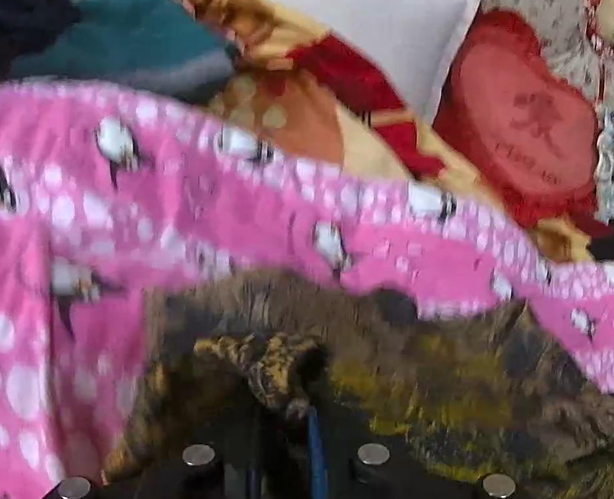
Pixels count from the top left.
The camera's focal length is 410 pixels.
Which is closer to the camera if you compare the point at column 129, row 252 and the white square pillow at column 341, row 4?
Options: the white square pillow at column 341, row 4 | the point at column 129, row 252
the point at column 129, row 252

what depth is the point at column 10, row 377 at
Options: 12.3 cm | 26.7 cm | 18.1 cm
12.3 cm

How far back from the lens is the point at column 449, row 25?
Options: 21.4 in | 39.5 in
21.4 in

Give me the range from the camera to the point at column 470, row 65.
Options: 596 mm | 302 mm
596 mm

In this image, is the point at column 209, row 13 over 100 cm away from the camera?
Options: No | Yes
No

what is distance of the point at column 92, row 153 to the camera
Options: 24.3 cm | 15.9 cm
24.3 cm

